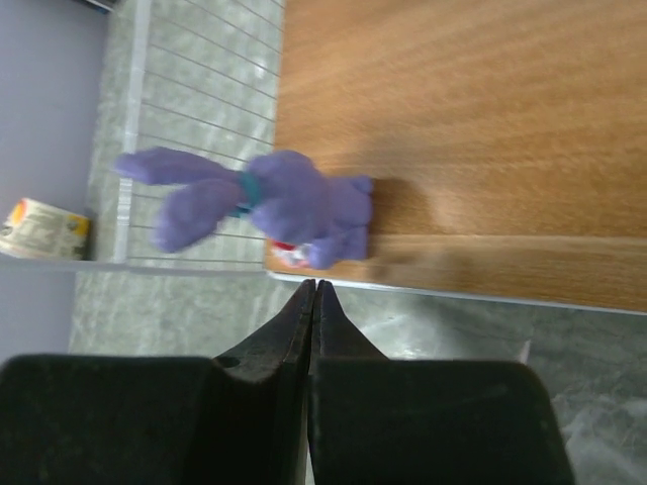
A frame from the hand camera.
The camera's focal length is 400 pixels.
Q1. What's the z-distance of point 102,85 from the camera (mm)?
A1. 461 millimetres.

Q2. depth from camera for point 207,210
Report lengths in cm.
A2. 10.9 centimetres.

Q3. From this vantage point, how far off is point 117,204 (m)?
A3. 0.400 metres.

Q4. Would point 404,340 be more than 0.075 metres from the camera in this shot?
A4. Yes.

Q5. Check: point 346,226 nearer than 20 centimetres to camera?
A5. Yes.

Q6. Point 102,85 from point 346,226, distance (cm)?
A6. 44.9 centimetres.

